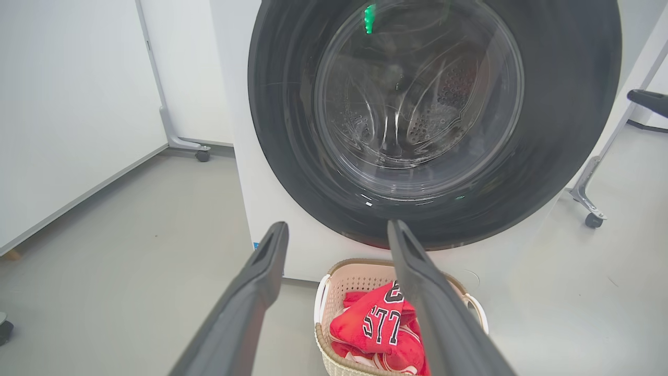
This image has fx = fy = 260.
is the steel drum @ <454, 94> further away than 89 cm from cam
Nope.
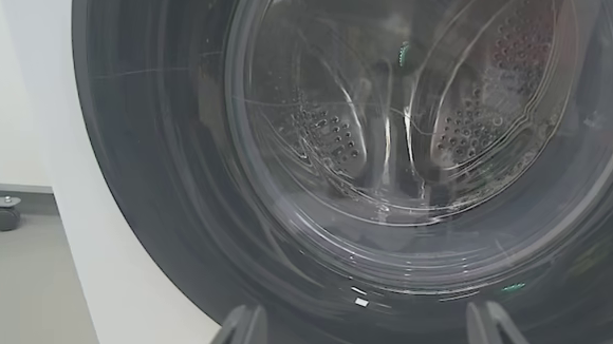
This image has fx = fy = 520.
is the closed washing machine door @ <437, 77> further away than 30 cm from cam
Yep.
